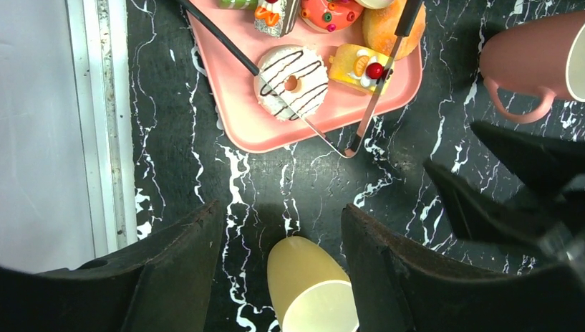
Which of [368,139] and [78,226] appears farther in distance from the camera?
[368,139]

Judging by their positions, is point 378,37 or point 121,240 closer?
point 378,37

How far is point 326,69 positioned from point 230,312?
299 millimetres

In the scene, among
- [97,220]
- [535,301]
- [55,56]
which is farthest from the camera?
[97,220]

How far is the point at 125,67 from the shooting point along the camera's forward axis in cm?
26.4

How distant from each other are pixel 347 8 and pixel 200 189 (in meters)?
0.22

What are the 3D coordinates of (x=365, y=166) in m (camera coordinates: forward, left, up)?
(0.367, -0.086, 0.000)

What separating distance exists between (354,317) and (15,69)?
329 mm

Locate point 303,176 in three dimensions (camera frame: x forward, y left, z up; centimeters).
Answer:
(34.6, -1.2, -1.1)

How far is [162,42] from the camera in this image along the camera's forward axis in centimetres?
26.5

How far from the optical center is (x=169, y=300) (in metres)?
0.08

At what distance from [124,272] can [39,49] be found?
0.24m

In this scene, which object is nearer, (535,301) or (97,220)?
(535,301)

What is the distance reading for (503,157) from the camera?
292mm

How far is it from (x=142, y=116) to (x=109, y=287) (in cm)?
25.6

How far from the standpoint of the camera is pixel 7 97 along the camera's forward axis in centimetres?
18.2

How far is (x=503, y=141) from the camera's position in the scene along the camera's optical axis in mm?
284

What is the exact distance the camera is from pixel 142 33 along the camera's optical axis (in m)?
0.26

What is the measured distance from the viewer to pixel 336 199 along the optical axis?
0.37 meters

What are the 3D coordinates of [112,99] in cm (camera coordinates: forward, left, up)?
(28.3, 16.8, 6.2)

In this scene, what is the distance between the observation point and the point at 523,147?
271 mm

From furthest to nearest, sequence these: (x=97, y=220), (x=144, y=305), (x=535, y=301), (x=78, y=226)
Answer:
(x=97, y=220) → (x=78, y=226) → (x=144, y=305) → (x=535, y=301)

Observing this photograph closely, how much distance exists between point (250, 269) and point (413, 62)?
29.6 cm
